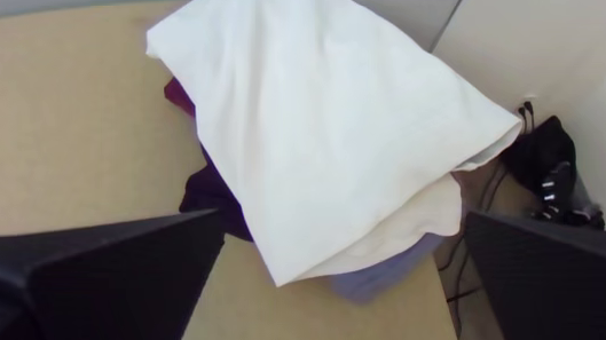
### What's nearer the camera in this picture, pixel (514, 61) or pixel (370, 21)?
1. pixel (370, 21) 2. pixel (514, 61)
1.

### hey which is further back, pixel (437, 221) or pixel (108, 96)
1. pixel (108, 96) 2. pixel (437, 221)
1.

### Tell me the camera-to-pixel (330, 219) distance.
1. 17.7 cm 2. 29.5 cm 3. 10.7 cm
2.

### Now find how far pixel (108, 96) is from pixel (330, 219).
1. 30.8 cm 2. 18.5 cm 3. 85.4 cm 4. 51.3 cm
1.

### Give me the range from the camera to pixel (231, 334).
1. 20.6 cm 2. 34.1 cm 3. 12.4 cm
2.

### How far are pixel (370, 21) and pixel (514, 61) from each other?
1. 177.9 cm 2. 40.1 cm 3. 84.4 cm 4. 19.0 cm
3.

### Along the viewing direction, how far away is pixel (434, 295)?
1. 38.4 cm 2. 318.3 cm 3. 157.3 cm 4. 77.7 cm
1.

